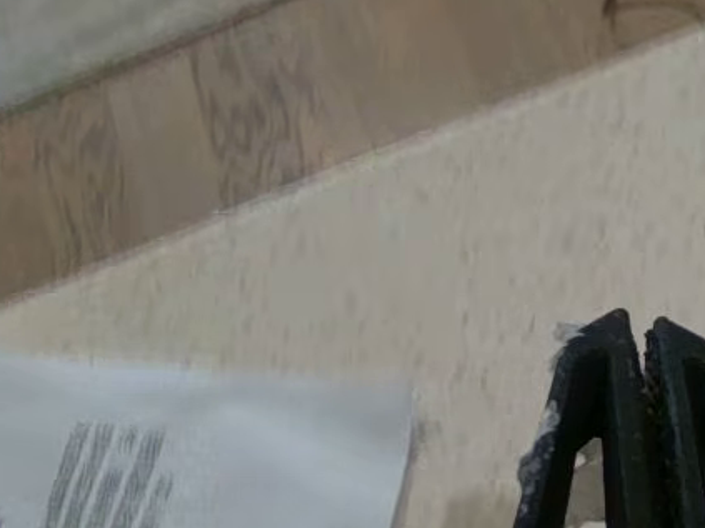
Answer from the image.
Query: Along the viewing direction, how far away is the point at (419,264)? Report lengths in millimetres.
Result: Approximately 311mm
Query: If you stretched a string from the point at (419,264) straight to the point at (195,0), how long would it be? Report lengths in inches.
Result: Approximately 59.8in
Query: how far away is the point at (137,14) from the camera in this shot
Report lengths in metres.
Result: Approximately 1.780m
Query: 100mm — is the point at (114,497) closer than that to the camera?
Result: No
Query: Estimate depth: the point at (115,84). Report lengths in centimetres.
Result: Approximately 170.5cm
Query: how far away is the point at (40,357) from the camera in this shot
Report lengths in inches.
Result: Approximately 13.2in
